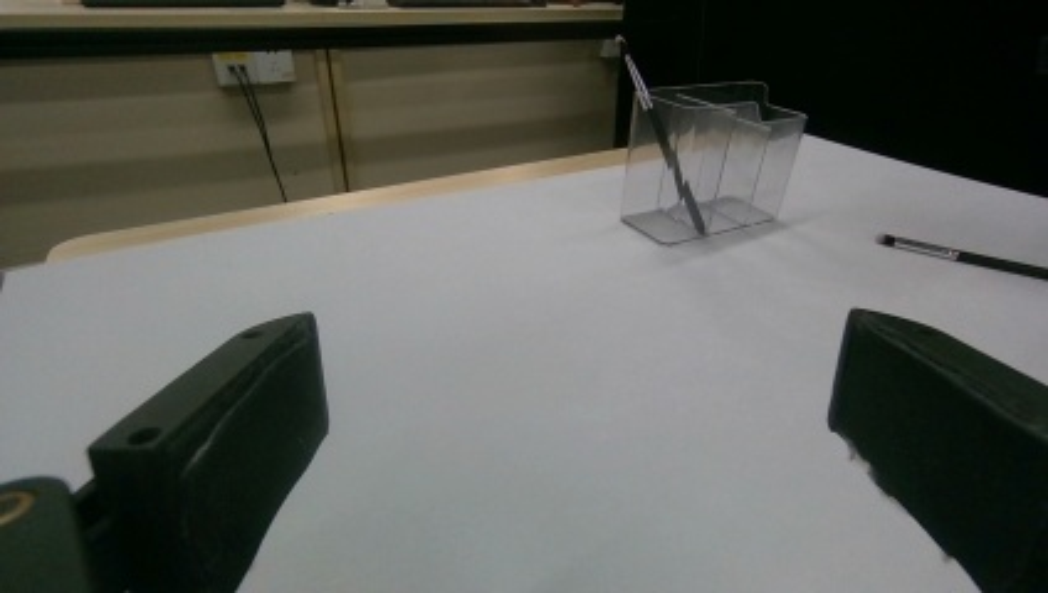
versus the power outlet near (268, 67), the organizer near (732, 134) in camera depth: closer
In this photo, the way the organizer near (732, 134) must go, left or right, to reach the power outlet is left.
